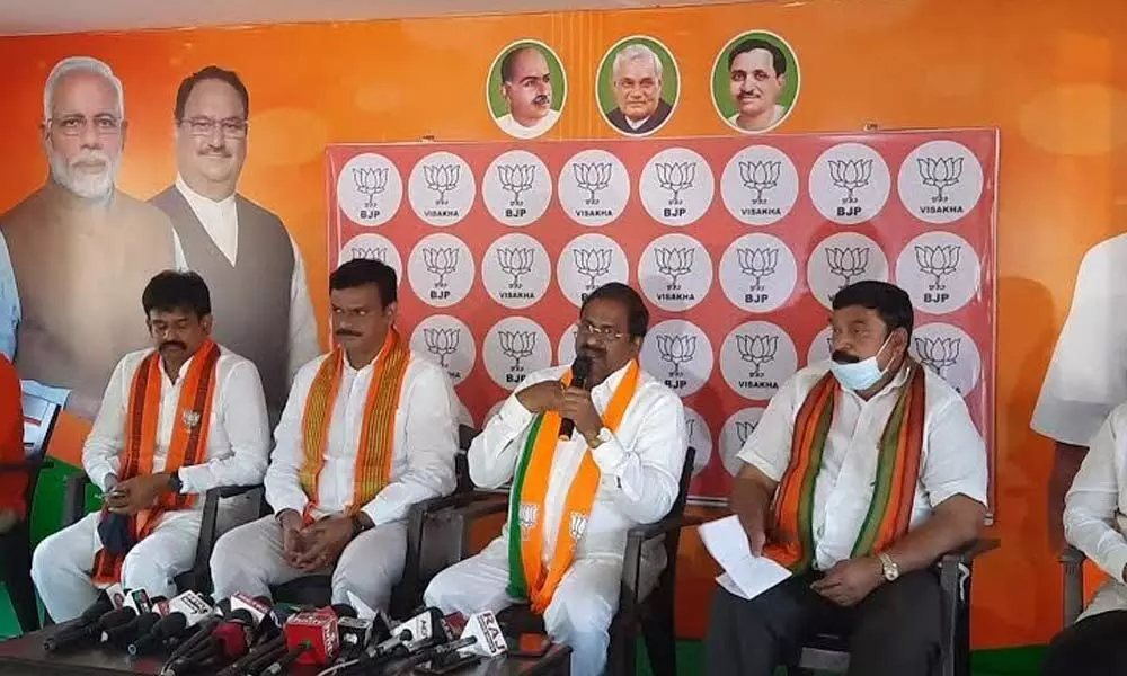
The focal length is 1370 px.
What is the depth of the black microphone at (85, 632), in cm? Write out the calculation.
Opposite edges: (50, 652), (131, 608)
Real span parallel to the image plane ≈ 23.9 cm
Apparent span = sqrt((131 - 50)^2 + (652 - 608)^2) = 92 px
Distance from the camera = focal length * real span / apparent span = 1370 * 23.9 / 92 = 355.9 cm
